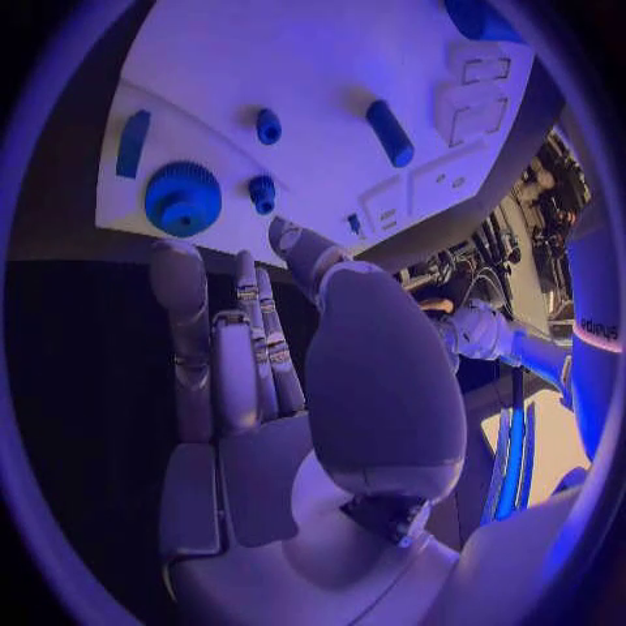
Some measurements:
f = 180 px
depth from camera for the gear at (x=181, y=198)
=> The distance between the lens and the gear at (x=181, y=198) is 95 millimeters.
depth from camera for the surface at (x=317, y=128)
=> The distance between the lens and the surface at (x=317, y=128) is 95 millimeters.
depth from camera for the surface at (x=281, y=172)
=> The distance between the lens and the surface at (x=281, y=172) is 129 millimeters.
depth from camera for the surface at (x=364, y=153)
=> The distance between the lens and the surface at (x=364, y=153) is 123 millimeters.
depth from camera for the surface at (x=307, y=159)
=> The distance between the lens and the surface at (x=307, y=159) is 122 millimeters.
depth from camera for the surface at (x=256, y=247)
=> The distance between the lens and the surface at (x=256, y=247) is 221 millimeters.
